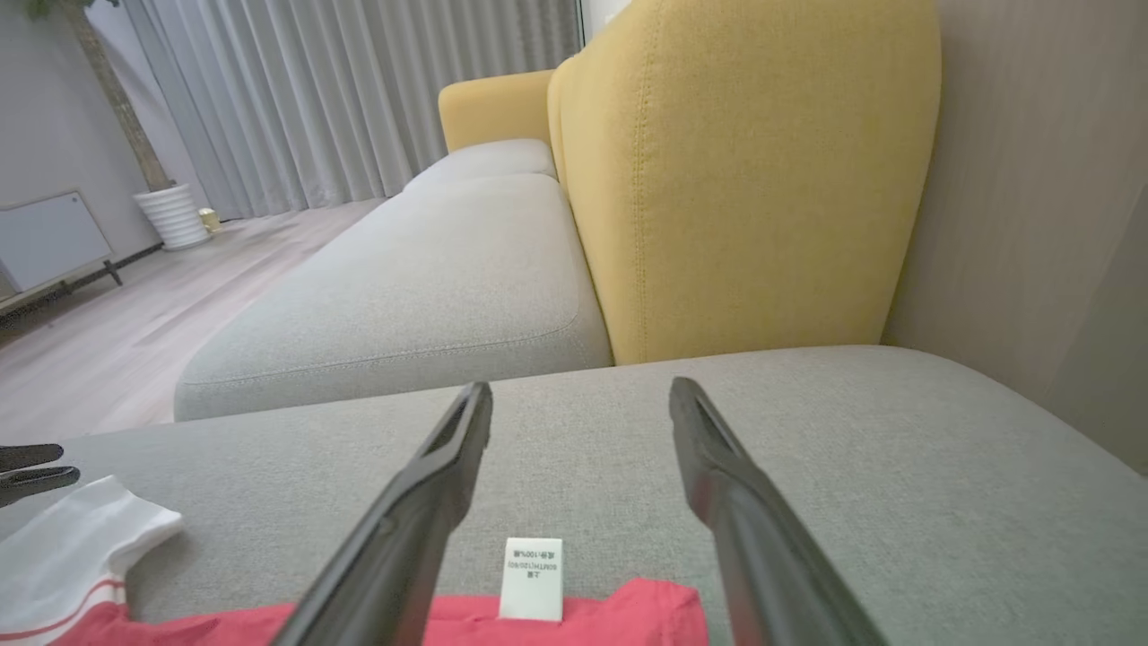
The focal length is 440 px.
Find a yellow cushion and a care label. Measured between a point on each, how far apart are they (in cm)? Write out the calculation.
Yellow cushion: at (743, 178), depth ≈ 38.7 cm
Care label: at (531, 565), depth ≈ 19.7 cm
Difference in the image plane ≈ 30.3 cm
Depth difference = 38.7 - 19.7 = 19.0 cm
Total distance = sqrt(difference in the image plane^2 + depth difference^2) = sqrt(30.3^2 + 19.0^2) = 35.8 cm
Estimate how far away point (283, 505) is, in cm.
26.5
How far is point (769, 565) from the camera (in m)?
0.07
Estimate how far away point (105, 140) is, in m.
2.48
